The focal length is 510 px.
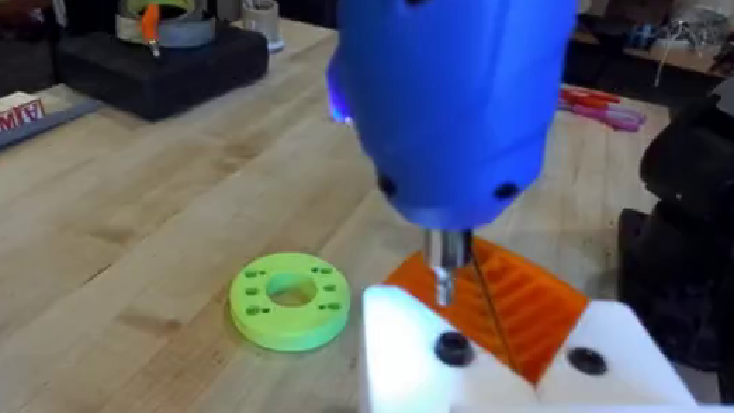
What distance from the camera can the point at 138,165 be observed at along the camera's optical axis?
0.522 meters

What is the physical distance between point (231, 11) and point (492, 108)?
256.1 cm

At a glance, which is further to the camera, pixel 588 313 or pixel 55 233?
pixel 55 233

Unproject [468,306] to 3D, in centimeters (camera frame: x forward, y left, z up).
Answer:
(13.6, -2.7, -2.7)

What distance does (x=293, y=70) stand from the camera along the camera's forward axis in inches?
31.56

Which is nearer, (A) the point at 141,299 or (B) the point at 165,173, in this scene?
(A) the point at 141,299

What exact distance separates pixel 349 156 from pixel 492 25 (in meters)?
0.511

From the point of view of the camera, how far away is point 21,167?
493 mm

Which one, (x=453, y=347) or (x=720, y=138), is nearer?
(x=453, y=347)

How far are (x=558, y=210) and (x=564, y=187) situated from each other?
0.051 meters

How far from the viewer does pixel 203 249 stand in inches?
16.78

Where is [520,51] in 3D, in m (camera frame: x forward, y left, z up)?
(0.090, -0.026, 0.027)

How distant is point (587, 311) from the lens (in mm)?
128

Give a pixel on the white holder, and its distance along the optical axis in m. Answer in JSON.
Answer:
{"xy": [408, 378], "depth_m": 0.107}

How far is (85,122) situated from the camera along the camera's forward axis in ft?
1.906

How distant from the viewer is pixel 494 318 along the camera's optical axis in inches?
5.16

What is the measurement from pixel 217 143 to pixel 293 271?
25.2cm

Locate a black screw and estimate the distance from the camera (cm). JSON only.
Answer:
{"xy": [453, 347], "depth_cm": 11.6}

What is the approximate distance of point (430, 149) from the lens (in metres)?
0.099
